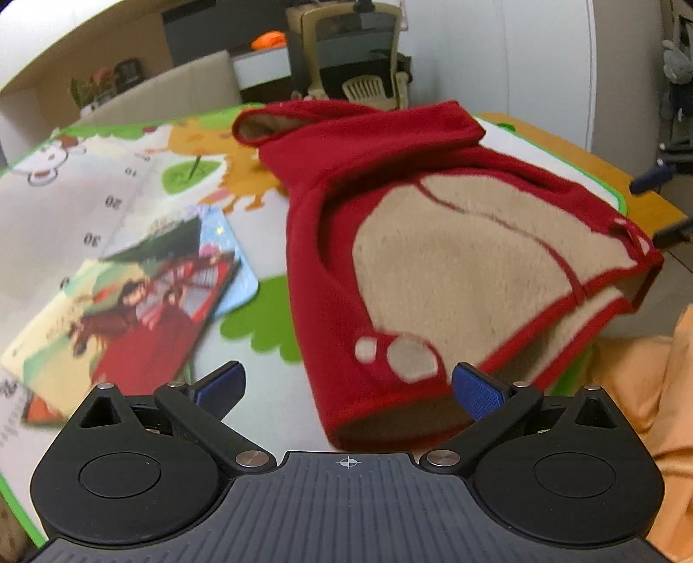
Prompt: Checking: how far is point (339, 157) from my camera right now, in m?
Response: Approximately 0.331 meters.

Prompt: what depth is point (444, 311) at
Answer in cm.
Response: I'd estimate 18.9 centimeters.

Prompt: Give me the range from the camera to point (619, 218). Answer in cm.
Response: Point (619, 218) sits about 21.0 centimeters away.

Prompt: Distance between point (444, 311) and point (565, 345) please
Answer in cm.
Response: 7.7 centimeters

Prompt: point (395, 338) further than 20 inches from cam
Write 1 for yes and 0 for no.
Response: 0

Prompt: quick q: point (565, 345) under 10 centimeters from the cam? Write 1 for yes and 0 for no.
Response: 0

